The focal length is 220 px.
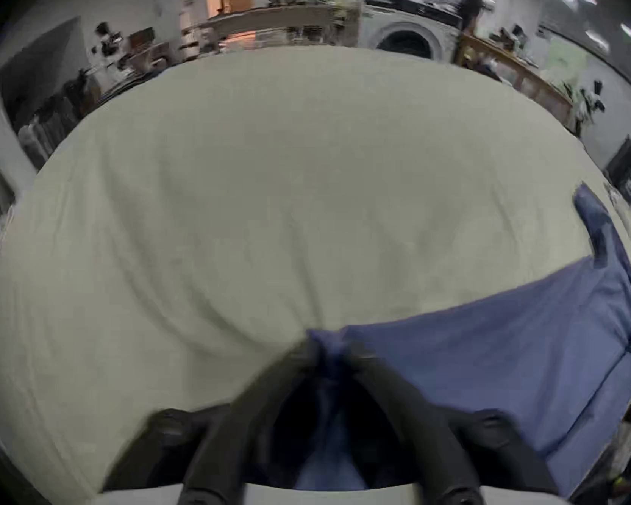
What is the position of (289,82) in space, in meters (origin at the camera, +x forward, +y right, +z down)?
(0.270, -0.045, -0.266)

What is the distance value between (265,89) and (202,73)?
0.257 m

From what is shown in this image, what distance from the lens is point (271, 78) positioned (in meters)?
0.282

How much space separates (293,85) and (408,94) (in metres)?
0.184

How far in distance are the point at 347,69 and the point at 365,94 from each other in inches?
5.27

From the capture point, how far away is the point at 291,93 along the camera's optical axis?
0.250 m

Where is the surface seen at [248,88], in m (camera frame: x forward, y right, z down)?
(0.262, -0.108, -0.252)

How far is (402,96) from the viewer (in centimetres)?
26.0

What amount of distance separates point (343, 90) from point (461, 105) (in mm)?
227

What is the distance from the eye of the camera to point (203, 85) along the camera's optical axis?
28.8 centimetres

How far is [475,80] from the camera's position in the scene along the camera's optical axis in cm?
40.4

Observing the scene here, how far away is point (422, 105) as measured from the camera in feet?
0.819

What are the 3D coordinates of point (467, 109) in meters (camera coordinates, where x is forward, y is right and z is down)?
(0.265, 0.270, -0.257)

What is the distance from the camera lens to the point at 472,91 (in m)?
0.330

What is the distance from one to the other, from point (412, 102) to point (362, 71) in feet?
0.480

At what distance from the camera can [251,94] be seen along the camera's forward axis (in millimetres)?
250

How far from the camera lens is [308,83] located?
10.53 inches
